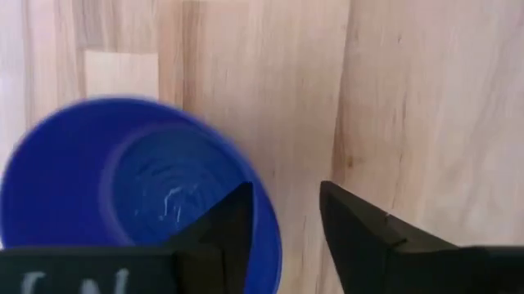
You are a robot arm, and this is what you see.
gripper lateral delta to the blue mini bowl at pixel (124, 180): 80 mm left.
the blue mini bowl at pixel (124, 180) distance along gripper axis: 22 mm.
